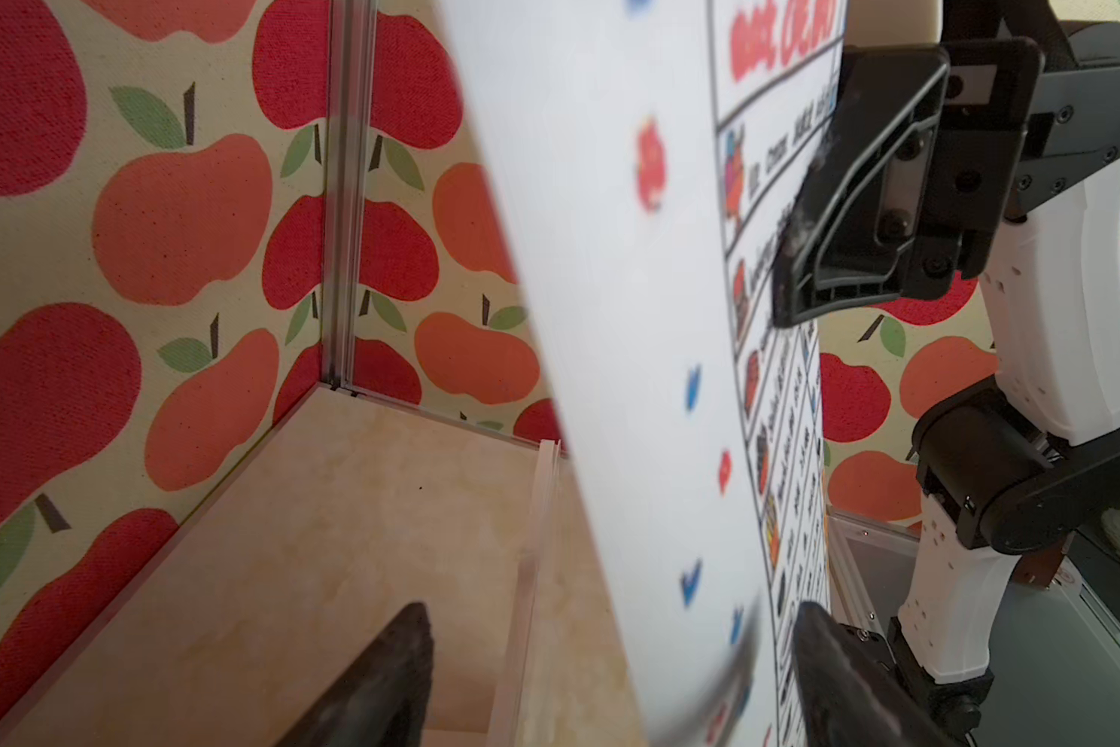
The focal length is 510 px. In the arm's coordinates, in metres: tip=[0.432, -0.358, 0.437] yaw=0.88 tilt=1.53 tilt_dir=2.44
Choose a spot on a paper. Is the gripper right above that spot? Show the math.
Paper: at (646, 26)
Spot straight below the gripper: (615, 626)
Gap right in the image ≈ -0.023 m, ignoring height (the point only appears right of the landing spot because of the viewpoint)
Gap up in the image ≈ -0.006 m, ignoring height (the point only appears above the landing spot because of the viewpoint)
Image right, in the arm's axes = (cos(yaw), sin(yaw)) = (cos(0.88), sin(0.88)) = (0.637, 0.771)
Image up, in the arm's axes = (-sin(yaw), cos(yaw)) = (-0.771, 0.637)
Move = gap right * image right + gap up * image up = -0.023 * (0.637, 0.771) + (-0.006) * (-0.771, 0.637) = (-0.010, -0.022) m
Goal = tip + move = (0.432, -0.358) + (-0.010, -0.022) = (0.422, -0.380) m
Distance to move = sqrt((-0.010)^2 + (-0.022)^2) = 0.024 m
Lined up (within 0.02 m)? 0.024 >= 0.02, so no
